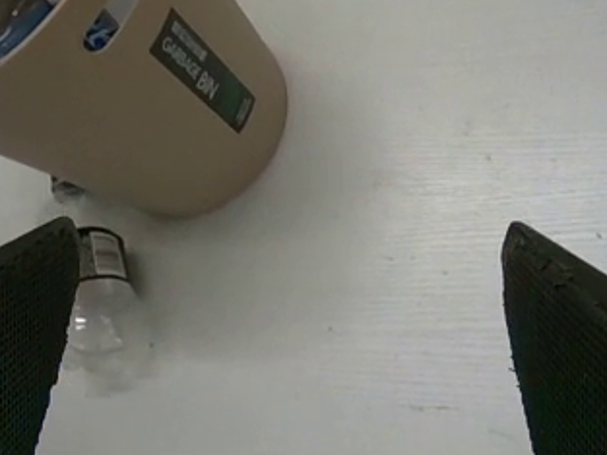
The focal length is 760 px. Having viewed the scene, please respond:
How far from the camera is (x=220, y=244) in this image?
1.791 feet

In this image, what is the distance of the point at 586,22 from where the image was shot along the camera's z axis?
1.614 ft

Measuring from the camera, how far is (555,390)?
4.53 inches

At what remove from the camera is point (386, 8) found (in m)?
0.550

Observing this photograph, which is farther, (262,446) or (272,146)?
(272,146)

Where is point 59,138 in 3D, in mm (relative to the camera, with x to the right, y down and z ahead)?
(-127, -47, 396)

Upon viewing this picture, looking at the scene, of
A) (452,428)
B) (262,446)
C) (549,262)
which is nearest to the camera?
(549,262)

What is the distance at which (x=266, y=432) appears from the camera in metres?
0.497

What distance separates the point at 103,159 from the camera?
17.07 inches

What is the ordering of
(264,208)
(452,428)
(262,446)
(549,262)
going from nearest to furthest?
(549,262) → (452,428) → (262,446) → (264,208)

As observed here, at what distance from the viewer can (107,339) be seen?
0.510 meters

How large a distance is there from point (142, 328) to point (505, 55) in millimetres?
317

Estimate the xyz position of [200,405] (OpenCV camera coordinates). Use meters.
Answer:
(-0.068, 0.117, 0.518)

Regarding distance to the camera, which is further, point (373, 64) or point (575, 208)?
point (373, 64)

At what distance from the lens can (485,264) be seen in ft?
1.557

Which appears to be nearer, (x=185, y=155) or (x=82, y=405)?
(x=185, y=155)

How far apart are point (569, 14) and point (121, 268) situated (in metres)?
0.353

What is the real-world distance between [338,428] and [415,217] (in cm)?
14.1

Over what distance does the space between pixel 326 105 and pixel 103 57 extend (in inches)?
8.46

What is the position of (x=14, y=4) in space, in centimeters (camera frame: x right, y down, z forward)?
(-16.8, -13.0, 43.4)

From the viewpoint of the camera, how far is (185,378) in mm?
528

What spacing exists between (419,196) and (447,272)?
0.177 feet

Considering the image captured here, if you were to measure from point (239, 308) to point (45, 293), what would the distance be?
0.394 m
